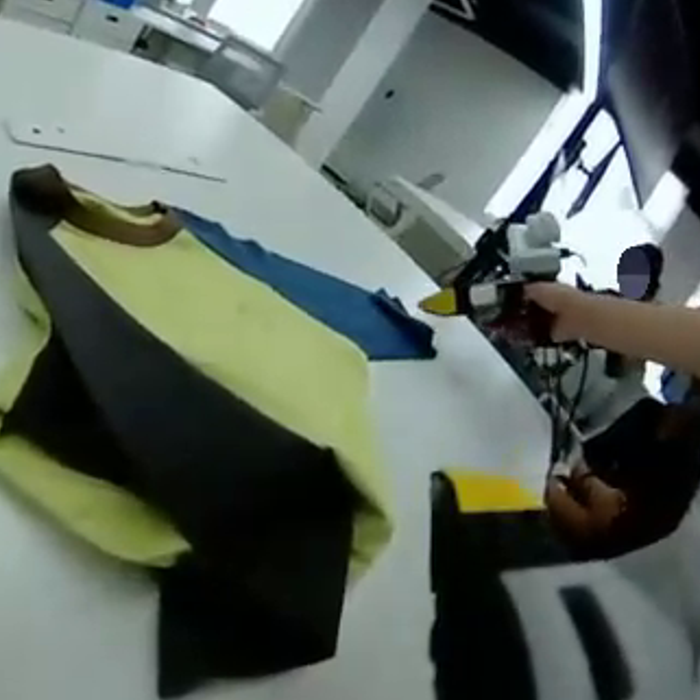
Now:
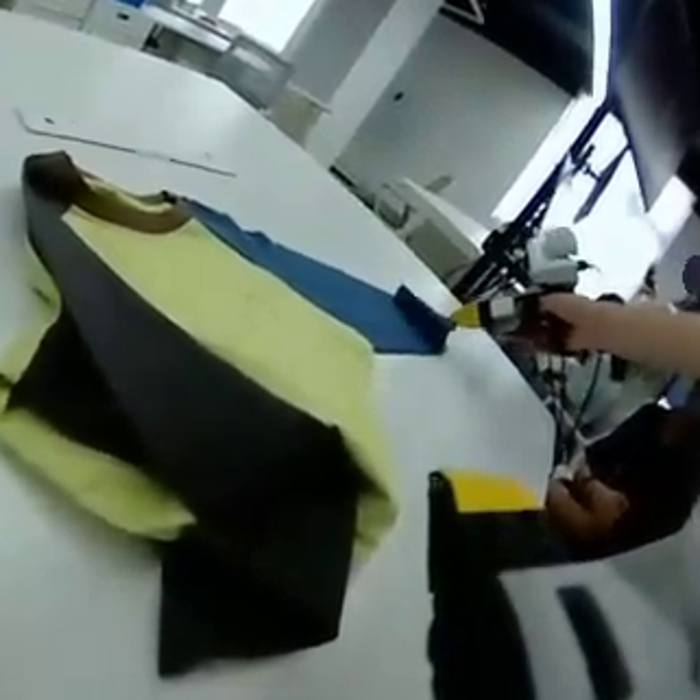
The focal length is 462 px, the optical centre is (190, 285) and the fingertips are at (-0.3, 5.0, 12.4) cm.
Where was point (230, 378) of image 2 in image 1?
[220, 397]
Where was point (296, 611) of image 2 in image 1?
[293, 629]
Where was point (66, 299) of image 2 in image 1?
[56, 321]
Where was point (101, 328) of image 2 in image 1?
[90, 349]
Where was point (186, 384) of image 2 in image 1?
[175, 402]
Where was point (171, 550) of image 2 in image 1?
[168, 577]
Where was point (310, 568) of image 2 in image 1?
[306, 587]
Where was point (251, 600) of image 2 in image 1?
[248, 622]
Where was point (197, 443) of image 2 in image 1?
[186, 460]
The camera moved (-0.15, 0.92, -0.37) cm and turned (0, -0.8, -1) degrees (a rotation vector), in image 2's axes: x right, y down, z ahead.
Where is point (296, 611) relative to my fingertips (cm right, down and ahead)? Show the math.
Same point in image 1: (293, 629)
Lens distortion: too large to triangulate
Estimated depth ≈ 14.4 cm
Right of the camera ≈ 4.1 cm
Down from the camera ≈ 12.7 cm
From the fingertips = (right, down, depth) - fingertips = (4.1, 12.7, 14.4) - (-0.3, 5.0, 12.4) = (4.4, 7.7, 2.0) cm
Between the fingers? no
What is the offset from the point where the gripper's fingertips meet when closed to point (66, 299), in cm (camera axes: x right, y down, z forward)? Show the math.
Same point in image 1: (56, 321)
Lens distortion: small
With the camera's turn undone = (56, 321) rotated by (0, 0.8, 1) degrees = (62, 319)
Disparity in y = 319 - 299 = 20 px
Pixels from centre = 319 - 285 = 34 px
Depth = (focal length * move down - pixels from centre * move ahead) / disparity = (462 * 0.92 - 34 * (-0.37)) / 20 = (425.04 - (-12.58)) / 20 = 437.62 / 20 = 21.9 cm
Right of the camera = (x - centre x) * depth / focal length = (66 - 190) * 21.9 / 462 = -5.9 cm
Down from the camera = (y - centre y) * depth / focal length = (299 - 285) * 21.9 / 462 = 0.7 cm
From the fingertips = (right, down, depth) - fingertips = (-5.9, 0.7, 21.9) - (-0.3, 5.0, 12.4) = (-5.6, -4.3, 9.5) cm
Between the fingers? no
